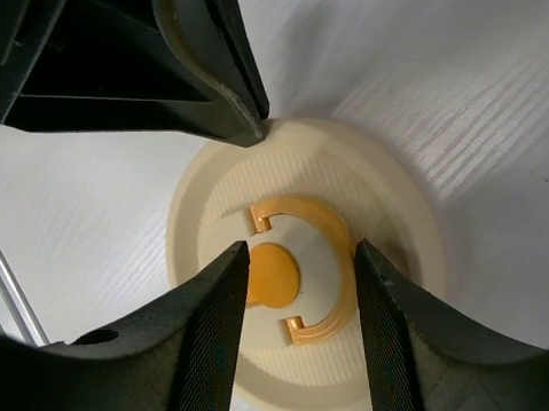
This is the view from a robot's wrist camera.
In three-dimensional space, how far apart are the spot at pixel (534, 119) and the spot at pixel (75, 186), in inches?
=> 9.4
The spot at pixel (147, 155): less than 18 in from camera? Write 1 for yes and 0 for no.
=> 1
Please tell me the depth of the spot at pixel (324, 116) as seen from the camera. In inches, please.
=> 6.6
